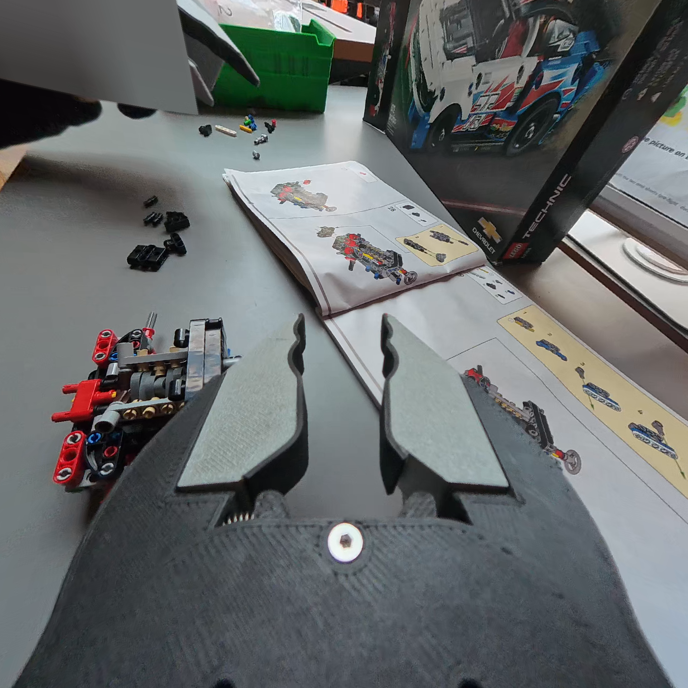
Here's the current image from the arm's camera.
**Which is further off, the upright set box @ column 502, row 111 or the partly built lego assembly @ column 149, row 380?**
The upright set box

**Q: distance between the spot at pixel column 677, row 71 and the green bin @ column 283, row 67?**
20.5 inches

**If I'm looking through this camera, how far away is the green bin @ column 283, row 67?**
19.1 inches

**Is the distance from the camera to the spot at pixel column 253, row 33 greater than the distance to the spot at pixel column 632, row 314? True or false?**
True

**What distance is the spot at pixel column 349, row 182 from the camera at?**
15.1 inches

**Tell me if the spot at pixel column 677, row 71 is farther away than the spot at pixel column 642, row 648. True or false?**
True

